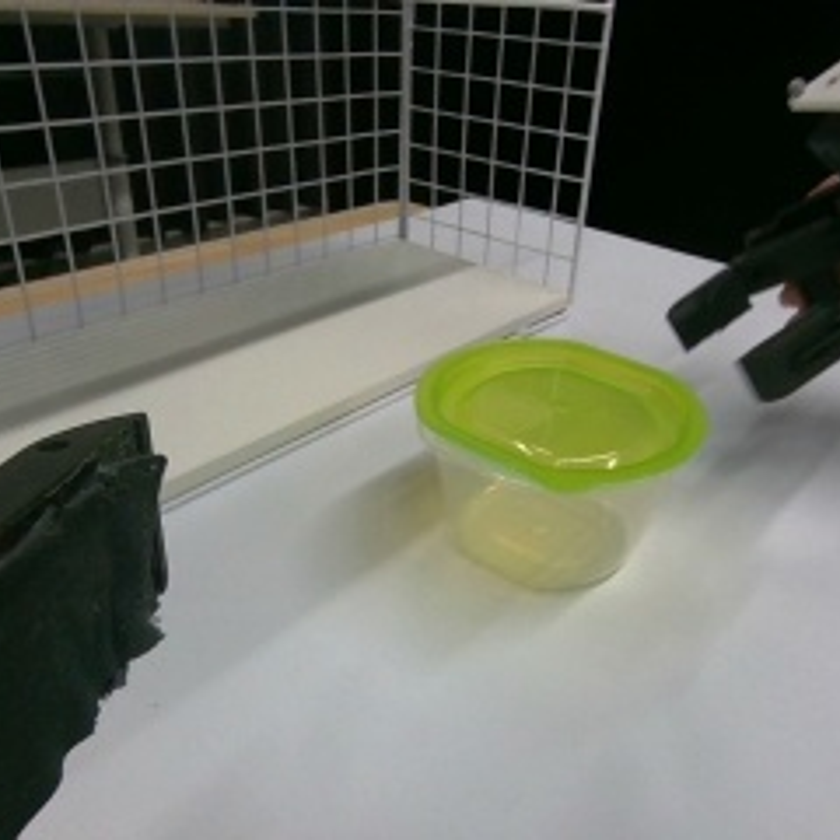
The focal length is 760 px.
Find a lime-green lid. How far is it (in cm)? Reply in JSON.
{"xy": [572, 414], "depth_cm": 29.8}
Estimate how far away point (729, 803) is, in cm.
20.9
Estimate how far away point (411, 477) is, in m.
0.335
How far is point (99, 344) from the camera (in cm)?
39.0
